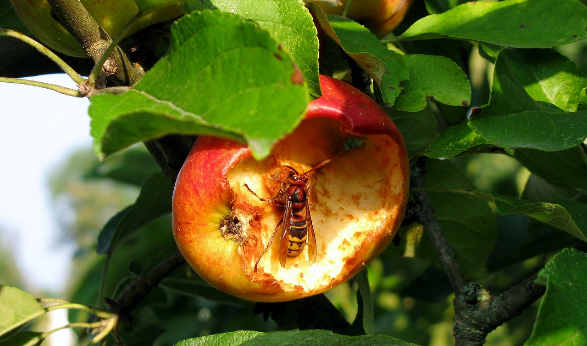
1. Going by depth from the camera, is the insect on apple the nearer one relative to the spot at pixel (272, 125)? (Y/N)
N
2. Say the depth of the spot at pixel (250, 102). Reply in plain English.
In this image, the depth of the spot at pixel (250, 102) is roughly 16.2 centimetres.
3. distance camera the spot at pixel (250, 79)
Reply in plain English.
The distance between the lens and the spot at pixel (250, 79) is 16.6 centimetres.
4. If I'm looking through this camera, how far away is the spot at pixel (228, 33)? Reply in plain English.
Along the camera's viewing axis, the spot at pixel (228, 33) is 17.6 centimetres out.
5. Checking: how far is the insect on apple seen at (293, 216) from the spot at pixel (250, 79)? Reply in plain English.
The real-world distance between the insect on apple seen at (293, 216) and the spot at pixel (250, 79) is approximately 7.9 centimetres.
